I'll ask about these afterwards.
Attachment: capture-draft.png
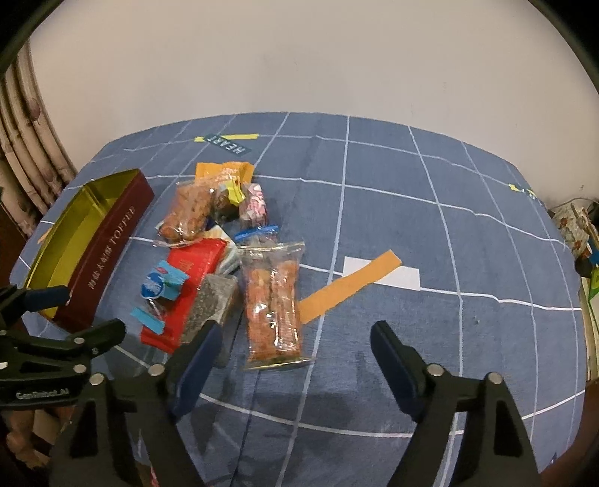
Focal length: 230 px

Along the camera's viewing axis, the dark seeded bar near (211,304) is 15.0 centimeters out.
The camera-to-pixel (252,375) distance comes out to 15.2 centimeters.
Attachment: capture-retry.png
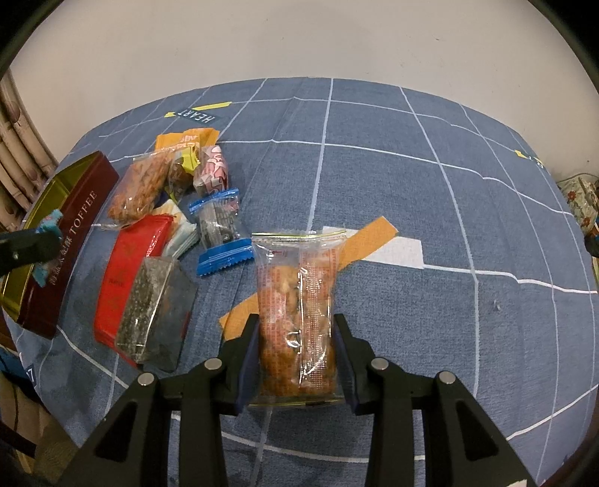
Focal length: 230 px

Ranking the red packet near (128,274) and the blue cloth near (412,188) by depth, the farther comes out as the blue cloth.
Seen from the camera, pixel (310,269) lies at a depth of 11.3 centimeters.
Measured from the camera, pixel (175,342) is 11.8 centimeters away.
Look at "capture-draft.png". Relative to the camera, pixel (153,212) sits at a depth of 26.5 centimeters.
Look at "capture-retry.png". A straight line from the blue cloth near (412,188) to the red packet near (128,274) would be 23.2 centimeters long.
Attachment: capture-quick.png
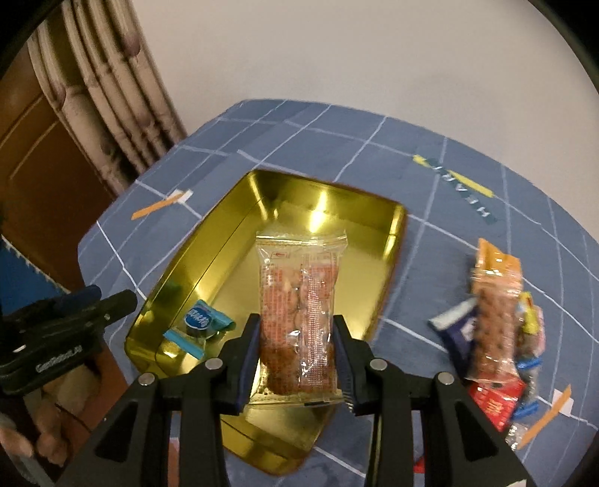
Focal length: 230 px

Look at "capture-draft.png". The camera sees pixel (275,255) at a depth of 18.6 centimeters.
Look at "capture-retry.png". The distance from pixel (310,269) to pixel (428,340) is 8.4 centimeters.
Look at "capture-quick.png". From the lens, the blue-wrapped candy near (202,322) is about 18.2 centimeters away.
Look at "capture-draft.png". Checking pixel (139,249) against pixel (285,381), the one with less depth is pixel (285,381).
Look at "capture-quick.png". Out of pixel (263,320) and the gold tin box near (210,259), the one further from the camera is the gold tin box near (210,259).
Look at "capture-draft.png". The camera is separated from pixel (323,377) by 15.0 centimeters.
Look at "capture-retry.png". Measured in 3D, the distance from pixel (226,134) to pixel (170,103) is 27.0 centimeters.
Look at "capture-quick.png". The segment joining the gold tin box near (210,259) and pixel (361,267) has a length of 15.6 centimeters.
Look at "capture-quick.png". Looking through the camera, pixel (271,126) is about 40.1 centimeters away.
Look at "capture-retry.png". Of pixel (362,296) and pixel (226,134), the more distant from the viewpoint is pixel (226,134).
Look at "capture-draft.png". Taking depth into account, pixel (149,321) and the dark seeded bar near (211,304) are 5.7 centimeters apart.
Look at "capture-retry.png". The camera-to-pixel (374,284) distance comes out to 13.7 centimeters.
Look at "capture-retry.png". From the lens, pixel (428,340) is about 11.5 centimeters away.
